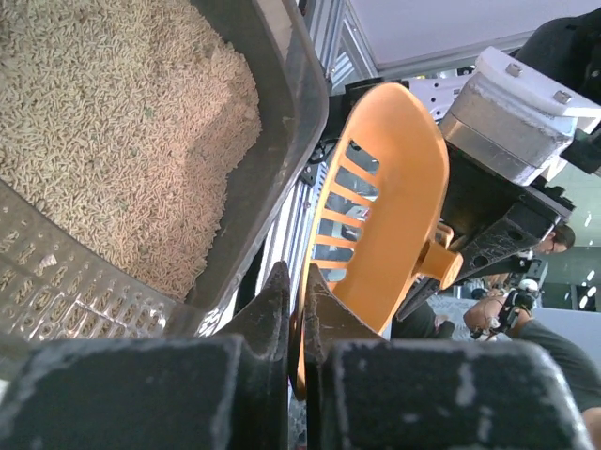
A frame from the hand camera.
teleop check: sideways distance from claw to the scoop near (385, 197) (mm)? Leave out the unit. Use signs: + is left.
-45
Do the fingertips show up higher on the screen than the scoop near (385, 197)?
no
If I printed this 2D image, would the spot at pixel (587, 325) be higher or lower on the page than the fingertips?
lower
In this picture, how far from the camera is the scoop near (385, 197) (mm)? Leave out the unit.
188
